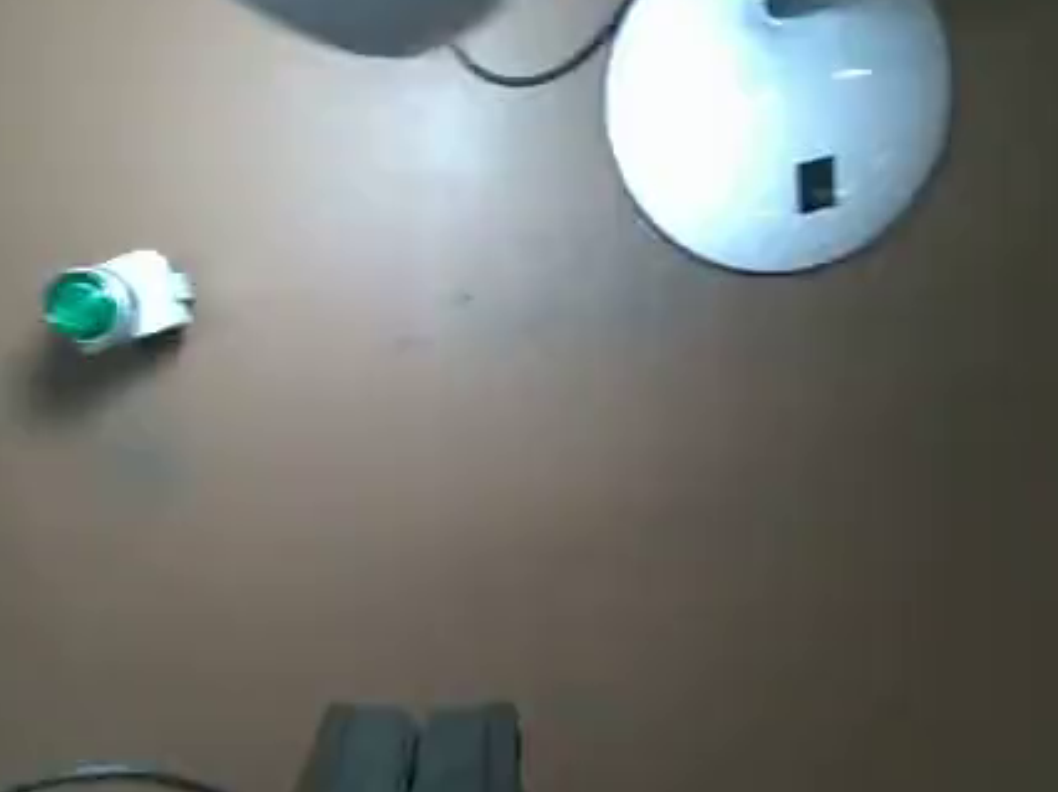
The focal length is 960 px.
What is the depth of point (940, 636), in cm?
44.0
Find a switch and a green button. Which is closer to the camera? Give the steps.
Switch: pixel (820, 184), depth ≈ 38.1 cm
Green button: pixel (90, 304), depth ≈ 32.8 cm
Comparison: 32.8 < 38.1
Answer: green button
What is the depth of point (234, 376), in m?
0.412
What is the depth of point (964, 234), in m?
0.406
